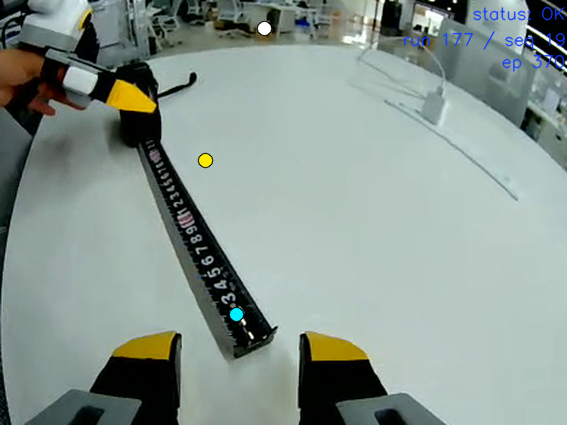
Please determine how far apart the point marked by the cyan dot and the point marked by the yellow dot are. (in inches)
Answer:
6.5 in
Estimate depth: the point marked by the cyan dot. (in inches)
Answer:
5.6 in
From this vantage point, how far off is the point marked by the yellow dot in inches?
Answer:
10.1 in
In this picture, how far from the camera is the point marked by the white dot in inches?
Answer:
144.7 in
